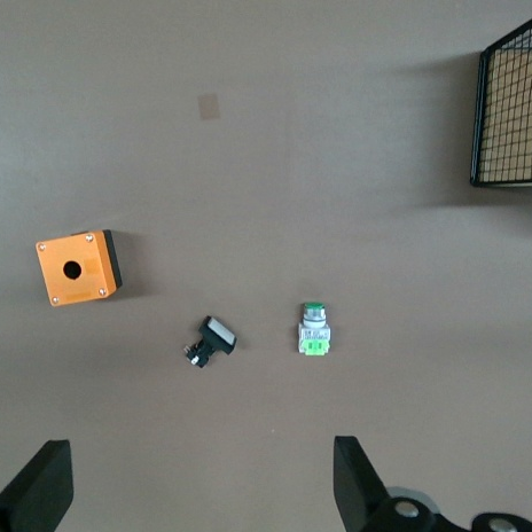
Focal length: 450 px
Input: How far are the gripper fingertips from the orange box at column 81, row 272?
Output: 15.4 inches.
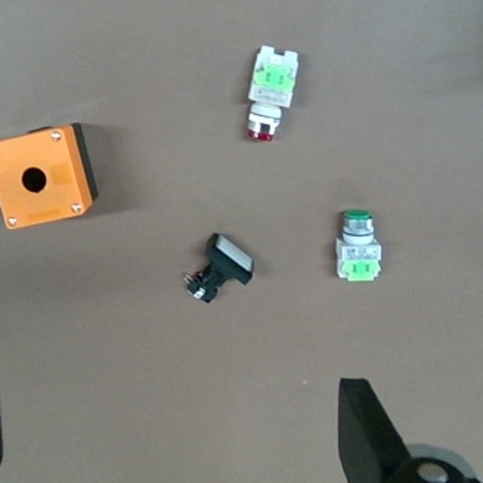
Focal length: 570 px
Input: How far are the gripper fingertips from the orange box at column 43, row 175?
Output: 14.4 inches.
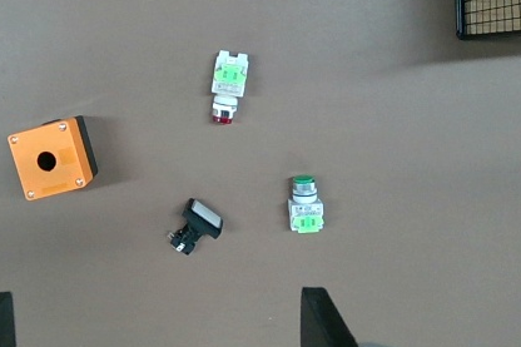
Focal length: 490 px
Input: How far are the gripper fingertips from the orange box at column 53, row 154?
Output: 15.6 inches.
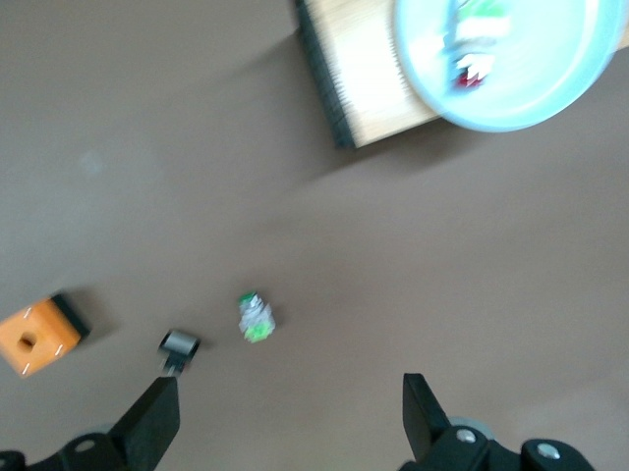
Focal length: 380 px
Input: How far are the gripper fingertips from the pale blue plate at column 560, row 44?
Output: 14.3 inches.
